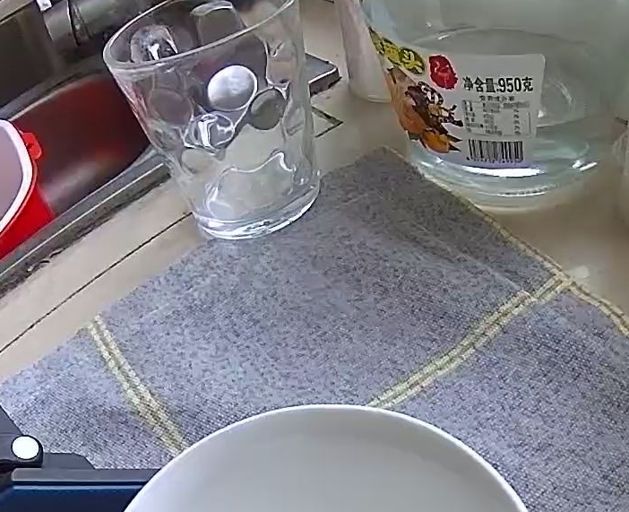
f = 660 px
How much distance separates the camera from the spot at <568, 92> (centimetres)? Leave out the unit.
23.8
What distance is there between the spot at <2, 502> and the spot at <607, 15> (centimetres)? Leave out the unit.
24.9
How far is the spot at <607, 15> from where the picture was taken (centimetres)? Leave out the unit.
22.1
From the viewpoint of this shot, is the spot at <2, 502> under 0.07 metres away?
no
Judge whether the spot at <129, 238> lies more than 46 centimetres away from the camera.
no
